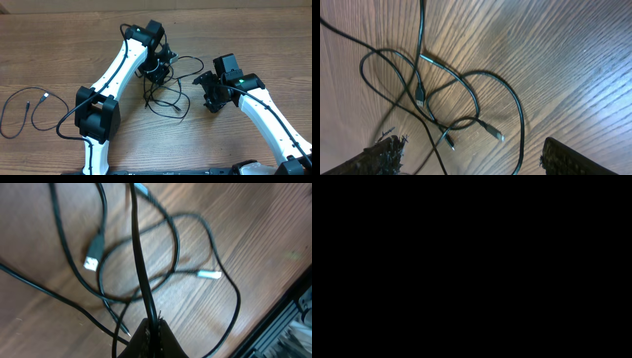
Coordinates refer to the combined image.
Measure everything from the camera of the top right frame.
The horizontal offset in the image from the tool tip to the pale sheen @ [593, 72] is 0.12 m right.
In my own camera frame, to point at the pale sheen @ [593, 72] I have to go up.
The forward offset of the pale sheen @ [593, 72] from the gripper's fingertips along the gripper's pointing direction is 0.08 m.
